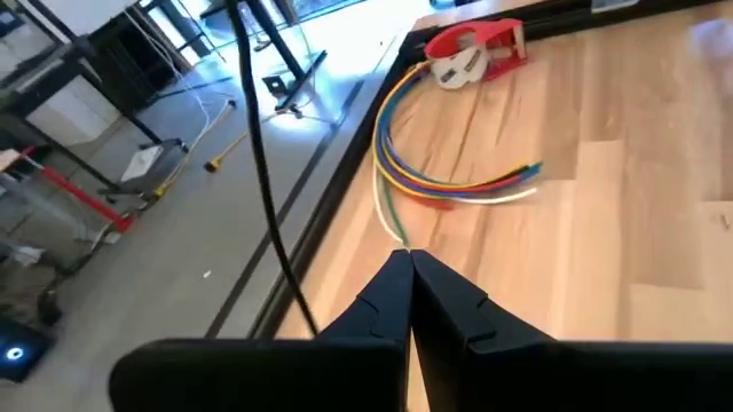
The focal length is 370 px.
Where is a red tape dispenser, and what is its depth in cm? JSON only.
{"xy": [477, 49], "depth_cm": 50.7}
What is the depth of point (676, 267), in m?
0.278
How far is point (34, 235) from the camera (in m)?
2.675
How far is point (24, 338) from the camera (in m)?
2.008
